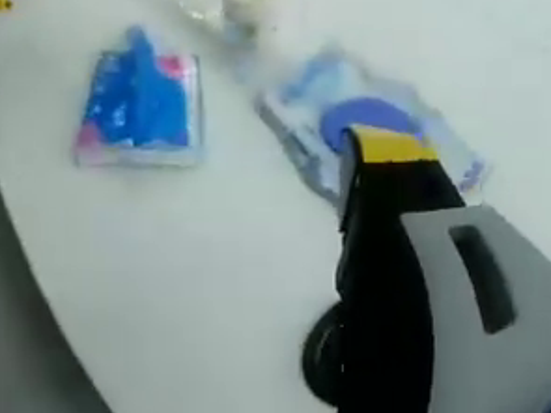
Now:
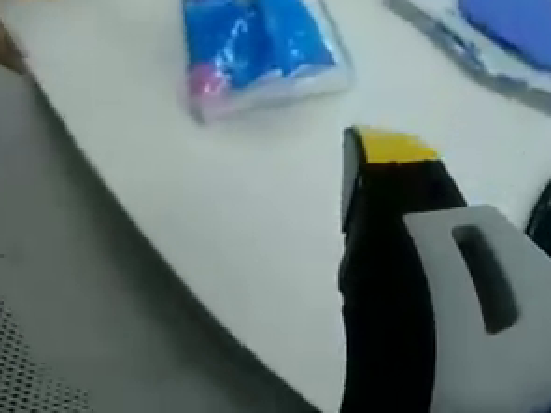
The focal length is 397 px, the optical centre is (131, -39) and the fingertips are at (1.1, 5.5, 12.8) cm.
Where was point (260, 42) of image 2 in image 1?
[134, 116]
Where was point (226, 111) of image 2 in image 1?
[97, 161]
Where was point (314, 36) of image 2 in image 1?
[181, 121]
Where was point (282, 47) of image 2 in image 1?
[153, 124]
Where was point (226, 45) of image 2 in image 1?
[116, 111]
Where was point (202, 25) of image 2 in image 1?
[102, 92]
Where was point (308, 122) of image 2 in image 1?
[157, 184]
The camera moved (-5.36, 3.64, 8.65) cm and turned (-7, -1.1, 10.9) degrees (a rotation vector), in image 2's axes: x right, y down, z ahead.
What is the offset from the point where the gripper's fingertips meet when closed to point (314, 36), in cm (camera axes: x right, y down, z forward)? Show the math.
In image 1: (181, 121)
Lens distortion: too large to triangulate
Depth ~ 23.6 cm
Right of the camera ~ 12.0 cm
Down from the camera ~ 4.9 cm
Offset = (right, down, depth) - fingertips = (12.0, 4.9, 23.6) - (1.1, 5.5, 12.8) = (10.9, -0.6, 10.8) cm
Between the fingers? no
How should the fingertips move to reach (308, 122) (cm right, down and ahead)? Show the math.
In image 1: (157, 184)
Lens distortion: too large to triangulate
Depth ~ 21.0 cm
Right of the camera ~ 10.8 cm
Down from the camera ~ 9.8 cm
Offset = (right, down, depth) - fingertips = (10.8, 9.8, 21.0) - (1.1, 5.5, 12.8) = (9.7, 4.3, 8.2) cm
Between the fingers? no
